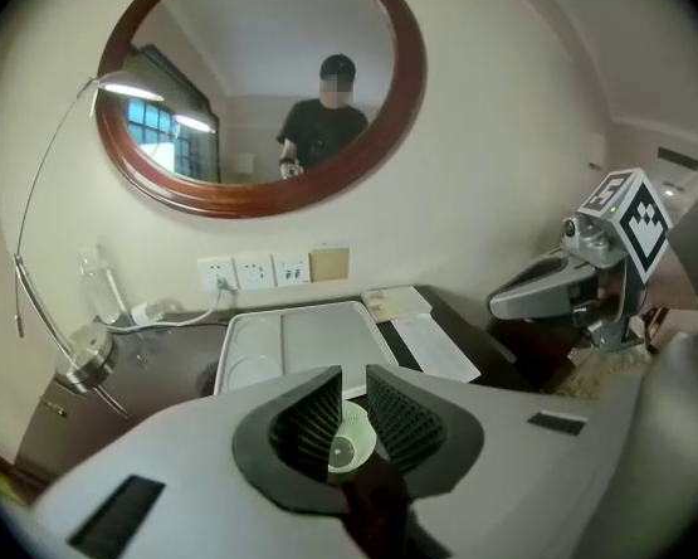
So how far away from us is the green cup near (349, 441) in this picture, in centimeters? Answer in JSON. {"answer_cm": 23.5}
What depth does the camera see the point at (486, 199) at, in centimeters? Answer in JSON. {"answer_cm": 55.5}
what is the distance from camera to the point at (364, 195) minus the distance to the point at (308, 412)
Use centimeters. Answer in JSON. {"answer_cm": 35.9}
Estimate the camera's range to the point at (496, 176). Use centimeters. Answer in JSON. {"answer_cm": 52.1}
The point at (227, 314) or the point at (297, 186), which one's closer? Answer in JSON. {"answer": "point at (297, 186)"}
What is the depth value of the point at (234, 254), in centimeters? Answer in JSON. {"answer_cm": 41.9}
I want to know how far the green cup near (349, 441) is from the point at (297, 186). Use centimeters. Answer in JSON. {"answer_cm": 47.1}
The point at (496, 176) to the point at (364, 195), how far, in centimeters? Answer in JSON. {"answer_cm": 52.3}
